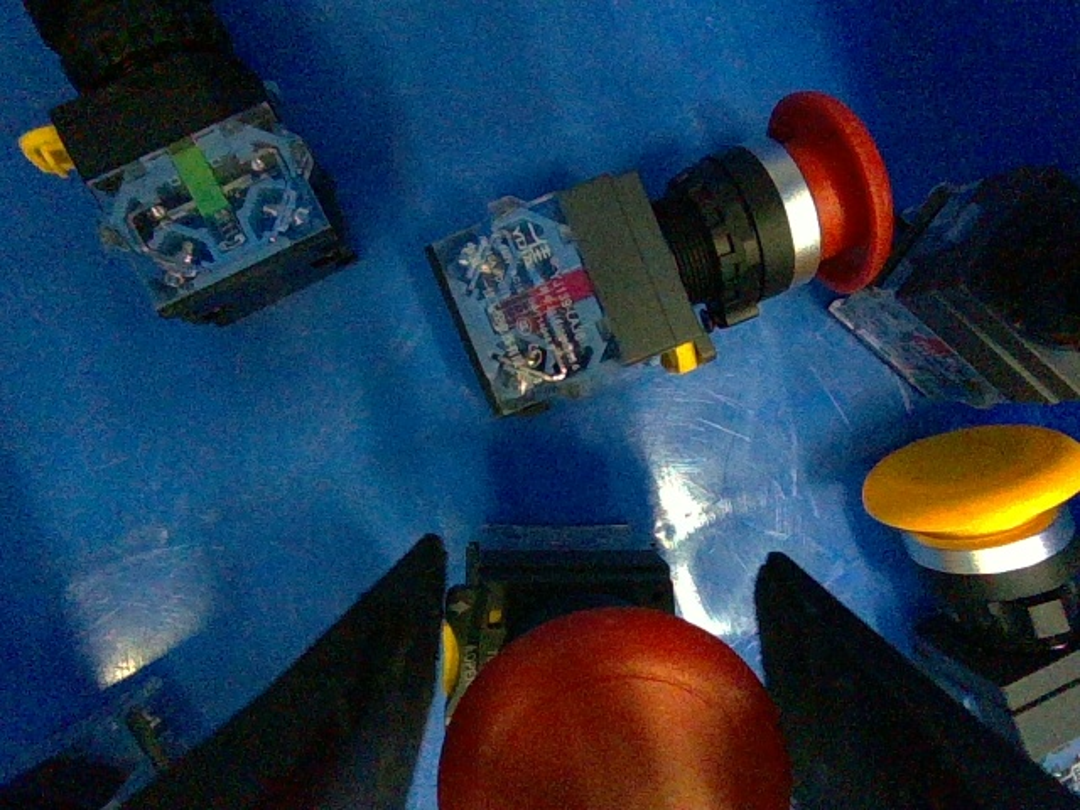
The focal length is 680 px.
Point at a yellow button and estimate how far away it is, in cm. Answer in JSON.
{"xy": [977, 490], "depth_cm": 11.7}
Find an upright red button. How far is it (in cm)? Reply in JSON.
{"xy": [616, 716], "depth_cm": 6.6}
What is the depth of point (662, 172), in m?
0.141
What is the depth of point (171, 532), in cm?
13.4
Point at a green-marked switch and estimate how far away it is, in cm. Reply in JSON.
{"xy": [203, 205], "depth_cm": 10.9}
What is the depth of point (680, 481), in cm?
14.2
